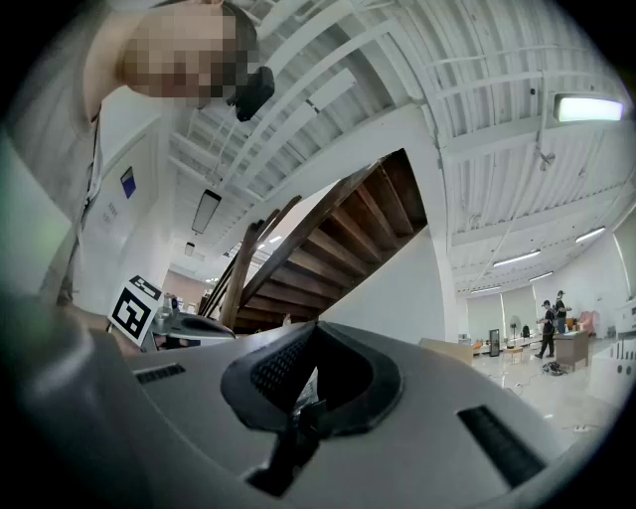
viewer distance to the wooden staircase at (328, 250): 1.4 m
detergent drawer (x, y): not in the image
